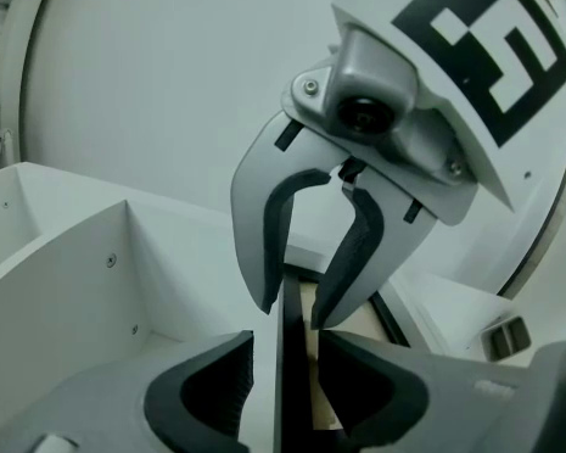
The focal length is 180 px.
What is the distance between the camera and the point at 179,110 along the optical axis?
0.41 meters

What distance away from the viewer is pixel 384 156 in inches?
3.39

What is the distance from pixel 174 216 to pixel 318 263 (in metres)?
0.15

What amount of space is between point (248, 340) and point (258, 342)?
0.743ft

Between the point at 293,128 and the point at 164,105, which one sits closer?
the point at 293,128

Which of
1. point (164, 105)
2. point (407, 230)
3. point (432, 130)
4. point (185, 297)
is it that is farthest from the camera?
point (164, 105)

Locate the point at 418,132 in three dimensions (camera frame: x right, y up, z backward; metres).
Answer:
(0.060, 0.044, -0.067)

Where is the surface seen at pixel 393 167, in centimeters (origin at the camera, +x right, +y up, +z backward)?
(5.9, 3.3, -8.7)

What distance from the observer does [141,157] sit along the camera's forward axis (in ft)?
1.50

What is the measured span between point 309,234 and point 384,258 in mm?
435

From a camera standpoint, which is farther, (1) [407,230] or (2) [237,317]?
(2) [237,317]

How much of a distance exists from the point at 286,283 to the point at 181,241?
118 mm

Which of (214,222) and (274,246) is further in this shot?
(214,222)

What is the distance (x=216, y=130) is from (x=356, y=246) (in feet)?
1.52

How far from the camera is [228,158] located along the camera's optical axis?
18.04 inches

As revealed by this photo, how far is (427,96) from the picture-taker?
51mm

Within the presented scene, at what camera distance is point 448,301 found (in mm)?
237

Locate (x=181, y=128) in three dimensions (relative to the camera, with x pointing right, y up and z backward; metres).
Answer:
(-0.264, 0.259, -0.426)

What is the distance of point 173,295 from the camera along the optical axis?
0.21 m

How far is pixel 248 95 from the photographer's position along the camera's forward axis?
39.2 cm

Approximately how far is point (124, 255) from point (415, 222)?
270 millimetres

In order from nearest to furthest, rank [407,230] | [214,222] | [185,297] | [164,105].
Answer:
[407,230], [214,222], [185,297], [164,105]

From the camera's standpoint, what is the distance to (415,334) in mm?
112
